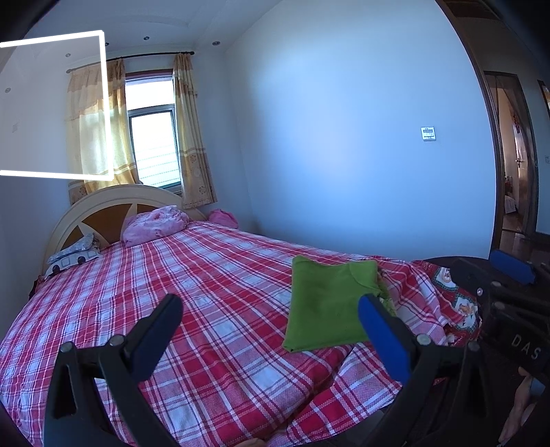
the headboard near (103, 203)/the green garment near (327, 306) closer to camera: the green garment
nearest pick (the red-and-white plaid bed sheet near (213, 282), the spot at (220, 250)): the red-and-white plaid bed sheet near (213, 282)
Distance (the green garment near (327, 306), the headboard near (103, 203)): 1.99 m
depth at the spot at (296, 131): 1.67 m
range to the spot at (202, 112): 2.03 m
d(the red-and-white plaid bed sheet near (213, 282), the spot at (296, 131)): 1.53 m
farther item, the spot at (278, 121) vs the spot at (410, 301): the spot at (278, 121)
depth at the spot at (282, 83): 1.57 m
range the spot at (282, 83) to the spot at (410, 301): 1.97 m
